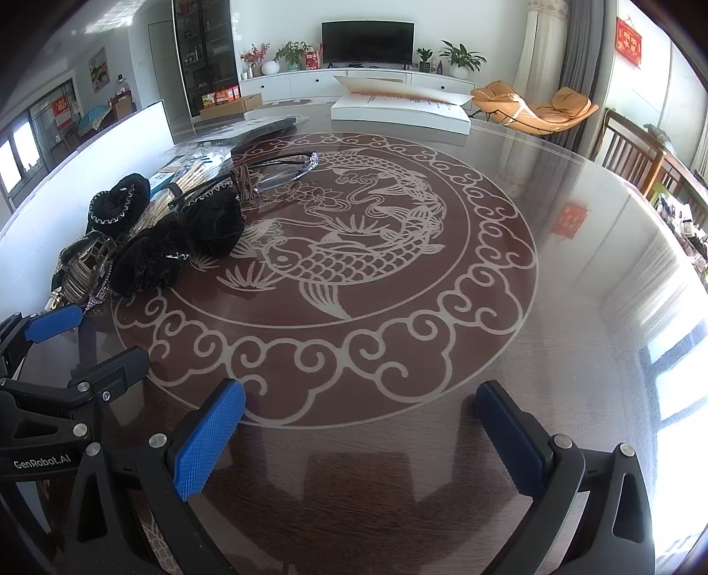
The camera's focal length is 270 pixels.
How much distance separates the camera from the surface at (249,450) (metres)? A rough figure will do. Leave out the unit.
0.10
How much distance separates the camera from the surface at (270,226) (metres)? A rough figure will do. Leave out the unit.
0.19
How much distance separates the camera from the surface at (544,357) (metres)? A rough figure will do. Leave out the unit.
0.12
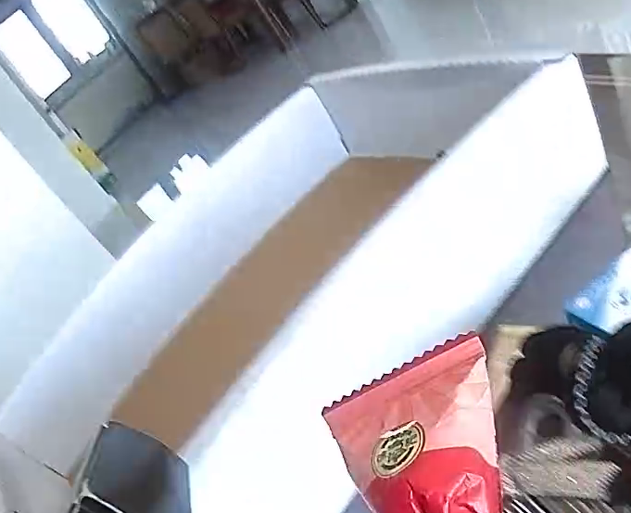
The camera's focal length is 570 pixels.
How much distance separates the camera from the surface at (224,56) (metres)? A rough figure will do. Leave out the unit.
4.65
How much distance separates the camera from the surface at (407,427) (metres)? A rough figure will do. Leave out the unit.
0.13
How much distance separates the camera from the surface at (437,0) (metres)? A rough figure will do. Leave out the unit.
3.35
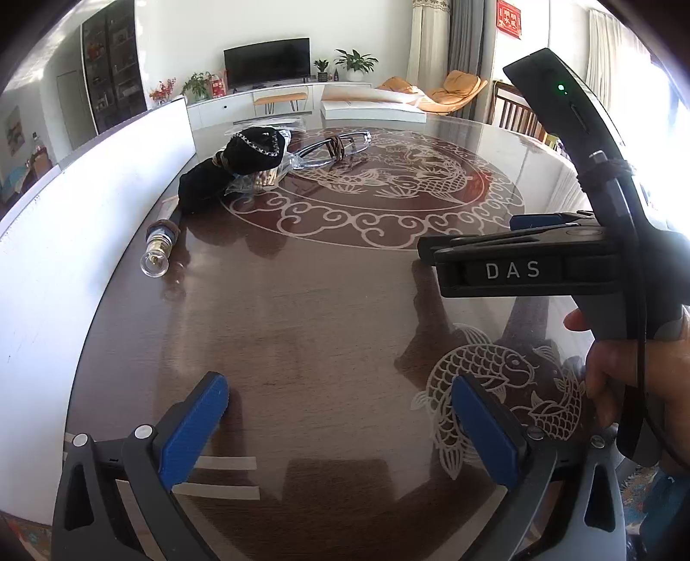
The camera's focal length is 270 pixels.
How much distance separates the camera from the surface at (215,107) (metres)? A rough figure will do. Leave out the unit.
2.00
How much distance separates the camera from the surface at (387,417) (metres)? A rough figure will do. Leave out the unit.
0.11
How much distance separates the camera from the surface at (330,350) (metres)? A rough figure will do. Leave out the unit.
0.13
